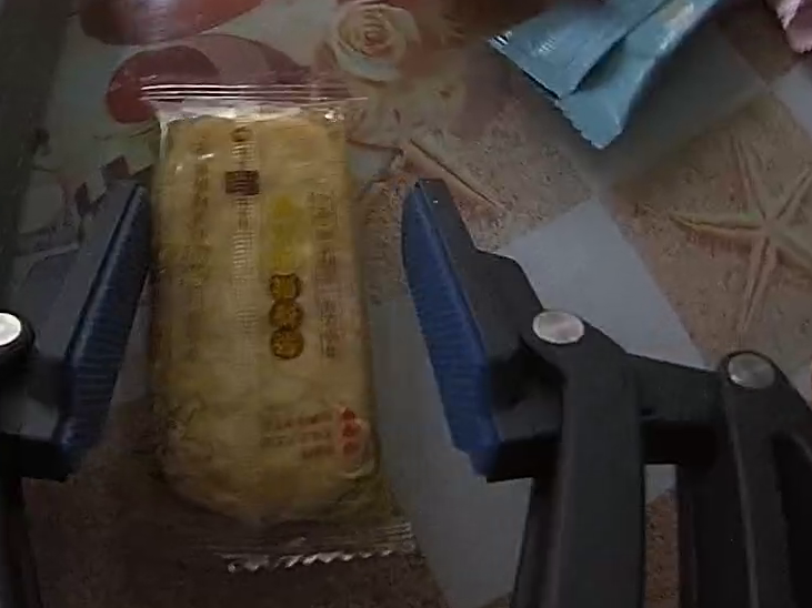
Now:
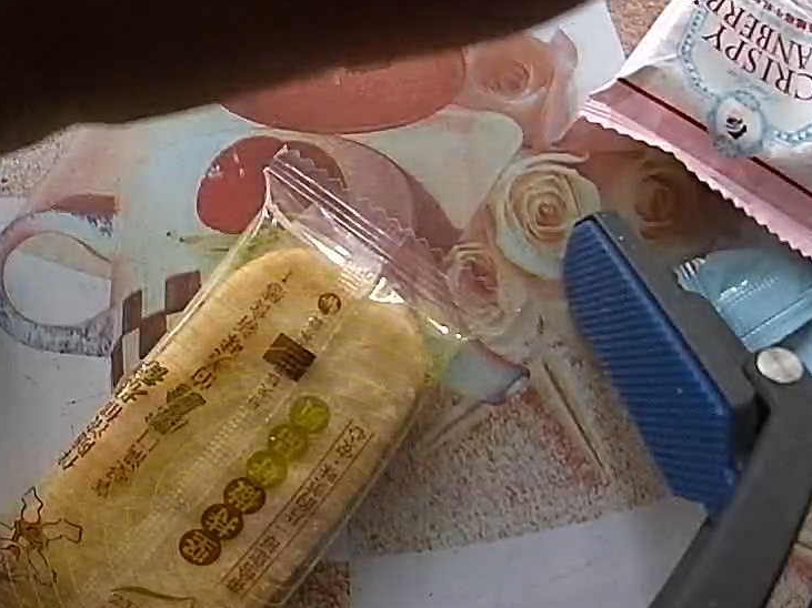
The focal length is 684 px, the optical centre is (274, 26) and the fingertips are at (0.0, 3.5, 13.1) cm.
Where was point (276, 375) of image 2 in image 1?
[242, 197]
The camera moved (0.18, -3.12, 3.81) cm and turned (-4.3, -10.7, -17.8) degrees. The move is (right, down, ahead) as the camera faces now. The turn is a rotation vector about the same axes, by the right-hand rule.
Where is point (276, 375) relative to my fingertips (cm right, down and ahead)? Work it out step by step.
Match in image 1: (242, 197)
Lens distortion: too large to triangulate
Depth by eye ~ 8.7 cm
Right of the camera ~ 0.0 cm
Down from the camera ~ 4.9 cm
From the fingertips = (right, down, depth) - fingertips = (0.0, 4.9, 8.7) - (0.0, 3.5, 13.1) = (0.0, 1.4, -4.4) cm
If I closed now, would that point be between the fingertips? maybe
